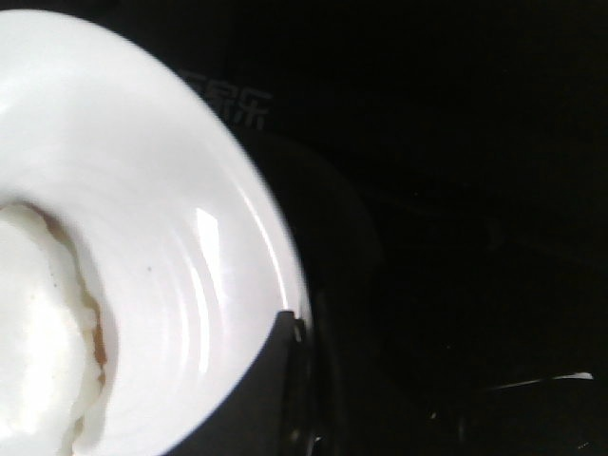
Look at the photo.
Can you tell how far the egg is from the camera?
=> Roughly 5.9 in.
